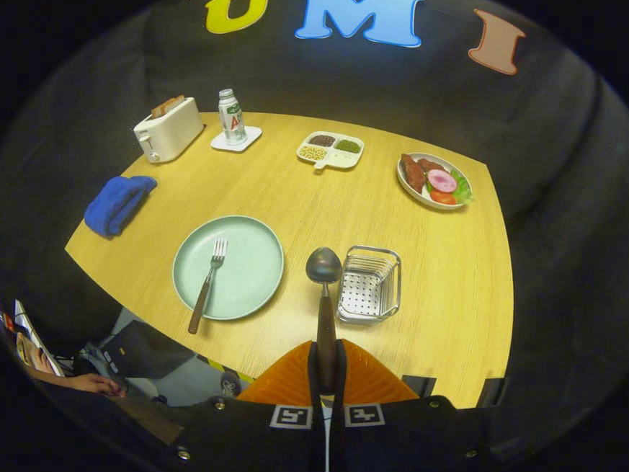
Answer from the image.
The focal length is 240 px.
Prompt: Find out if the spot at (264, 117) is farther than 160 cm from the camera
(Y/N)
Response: N

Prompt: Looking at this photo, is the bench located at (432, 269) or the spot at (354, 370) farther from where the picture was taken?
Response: the bench located at (432, 269)

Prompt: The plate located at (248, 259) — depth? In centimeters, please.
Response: 40.4 cm

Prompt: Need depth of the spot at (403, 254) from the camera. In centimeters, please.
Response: 41.1 cm

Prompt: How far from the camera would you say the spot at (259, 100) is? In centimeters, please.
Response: 70.3 cm

